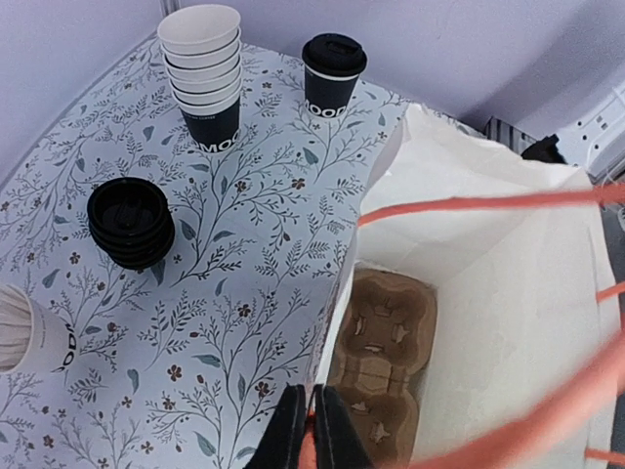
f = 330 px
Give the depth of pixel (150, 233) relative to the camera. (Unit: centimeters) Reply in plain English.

In camera coordinates, pixel (150, 233) has a depth of 31.0 centimeters.

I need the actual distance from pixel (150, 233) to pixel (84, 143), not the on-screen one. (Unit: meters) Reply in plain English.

A straight line from pixel (150, 233) to pixel (84, 143) would be 0.275 meters long.

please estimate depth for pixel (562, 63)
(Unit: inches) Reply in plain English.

The range from the camera to pixel (562, 63) is 15.9 inches.

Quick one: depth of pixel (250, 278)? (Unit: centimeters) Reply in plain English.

Pixel (250, 278) lies at roughly 37.2 centimeters from the camera.

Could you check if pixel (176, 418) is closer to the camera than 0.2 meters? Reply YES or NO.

NO

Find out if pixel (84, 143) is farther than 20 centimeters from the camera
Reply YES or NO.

YES

